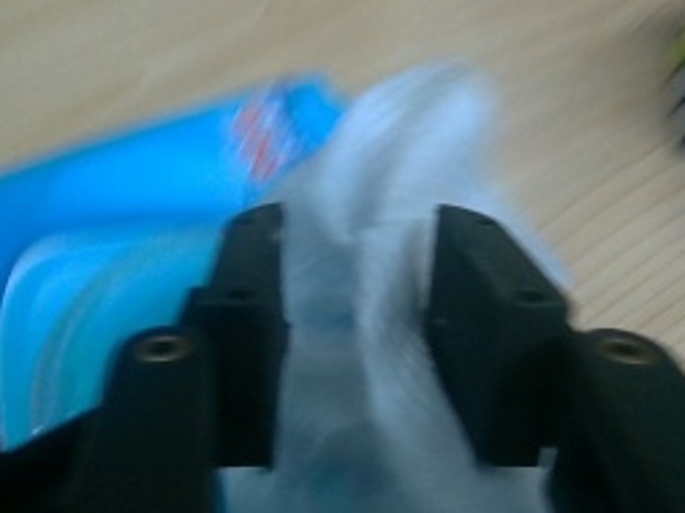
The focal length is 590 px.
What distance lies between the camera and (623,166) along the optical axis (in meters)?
0.237

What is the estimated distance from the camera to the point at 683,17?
10.87 inches

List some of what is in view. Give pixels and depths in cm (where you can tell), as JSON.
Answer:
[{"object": "blue pack", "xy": [96, 223], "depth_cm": 14.7}, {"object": "white tissue", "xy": [368, 359]}]

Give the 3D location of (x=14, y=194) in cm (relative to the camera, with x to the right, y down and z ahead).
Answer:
(-8.5, -1.6, 14.7)

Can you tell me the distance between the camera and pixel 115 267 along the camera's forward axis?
0.458ft

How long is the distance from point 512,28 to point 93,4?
0.654 feet

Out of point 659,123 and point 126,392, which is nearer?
point 126,392

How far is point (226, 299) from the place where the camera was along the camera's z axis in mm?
76

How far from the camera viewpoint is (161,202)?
15.1 centimetres

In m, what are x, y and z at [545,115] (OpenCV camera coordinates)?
(0.083, -0.059, 0.248)

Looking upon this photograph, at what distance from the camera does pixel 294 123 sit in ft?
0.547

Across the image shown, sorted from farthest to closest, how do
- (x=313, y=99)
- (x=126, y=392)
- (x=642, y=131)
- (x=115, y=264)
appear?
1. (x=642, y=131)
2. (x=313, y=99)
3. (x=115, y=264)
4. (x=126, y=392)

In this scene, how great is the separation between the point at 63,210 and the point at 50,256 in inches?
0.54

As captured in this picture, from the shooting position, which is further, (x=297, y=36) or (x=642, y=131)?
(x=297, y=36)

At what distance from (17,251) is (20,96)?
14.2 centimetres

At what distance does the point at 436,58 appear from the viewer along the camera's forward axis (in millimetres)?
262

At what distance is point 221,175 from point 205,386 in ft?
0.331

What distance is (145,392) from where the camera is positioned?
6.3 centimetres
